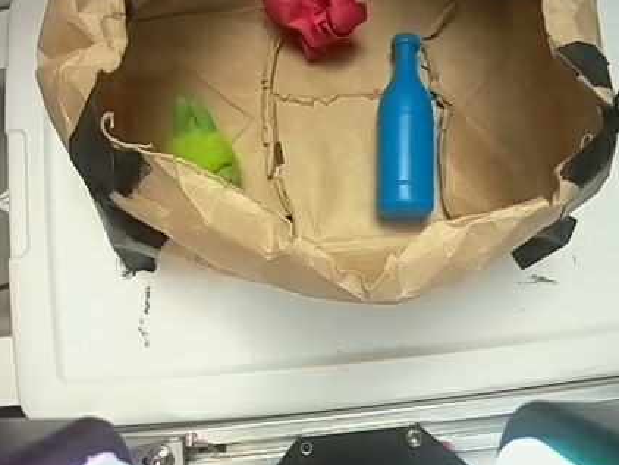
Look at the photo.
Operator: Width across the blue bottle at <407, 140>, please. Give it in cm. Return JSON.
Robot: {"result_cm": 3.2}
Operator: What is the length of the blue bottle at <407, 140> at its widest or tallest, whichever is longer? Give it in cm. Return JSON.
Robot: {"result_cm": 11.3}
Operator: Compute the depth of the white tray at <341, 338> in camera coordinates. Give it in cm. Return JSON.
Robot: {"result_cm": 29.0}
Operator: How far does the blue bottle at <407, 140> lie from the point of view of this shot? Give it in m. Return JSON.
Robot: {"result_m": 0.271}
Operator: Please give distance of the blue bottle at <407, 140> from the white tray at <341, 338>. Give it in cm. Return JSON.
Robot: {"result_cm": 12.0}
